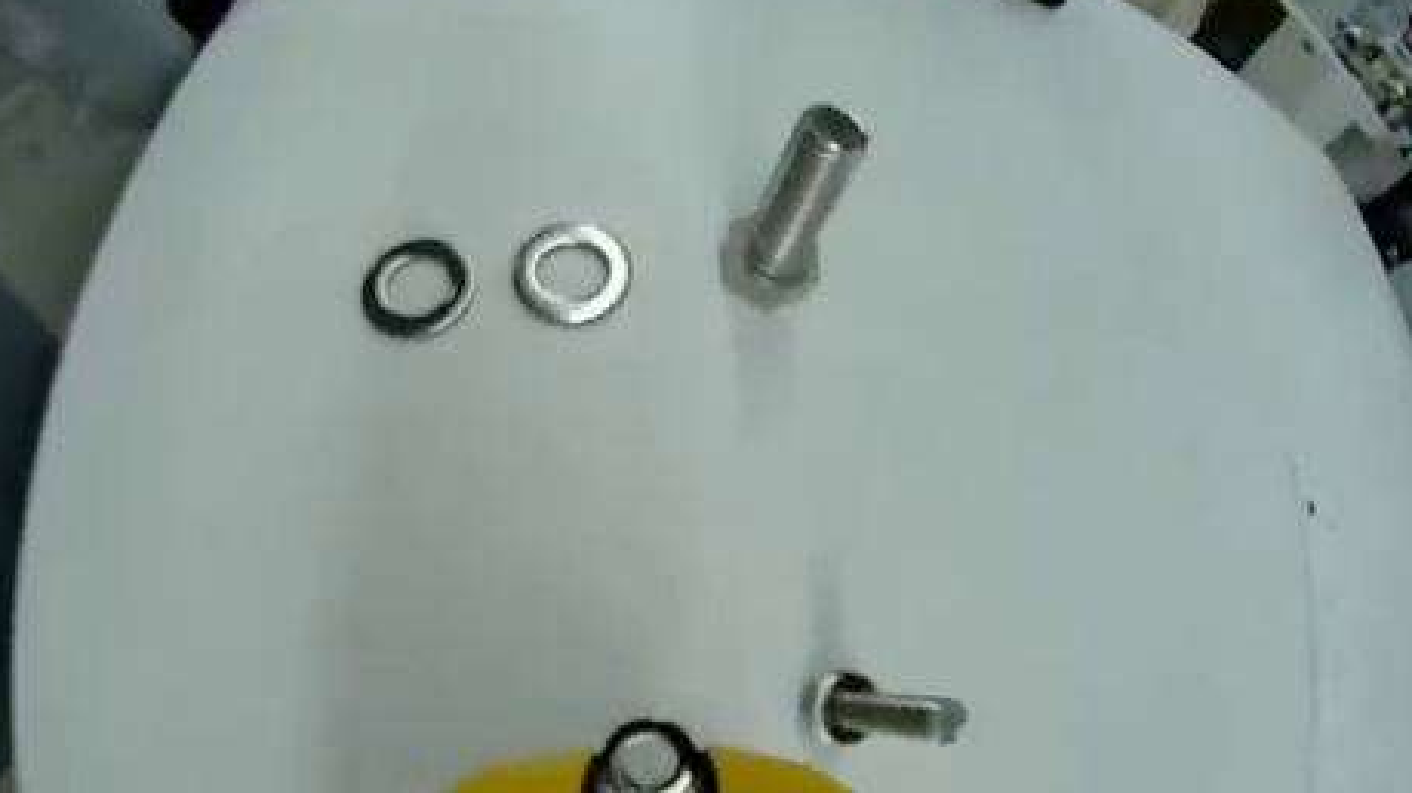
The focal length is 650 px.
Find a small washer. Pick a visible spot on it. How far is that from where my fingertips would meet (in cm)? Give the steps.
Where the fingertips would meet: pixel (647, 763), depth ≈ 12.5 cm
Small washer: pixel (589, 238), depth ≈ 19.6 cm
Ahead = object depth − fingertip depth = 19.6 − 12.5 = 7.1 cm
Right of the fingertips ≈ -1.6 cm
Down from the fingertips ≈ -13.3 cm
Distance = √(ahead² + right² + down²) = √(7.1² + (-1.6)² + (-13.3)²) = 15.2 cm
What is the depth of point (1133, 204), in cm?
24.3
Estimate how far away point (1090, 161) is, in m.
0.247
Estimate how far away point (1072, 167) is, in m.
0.242
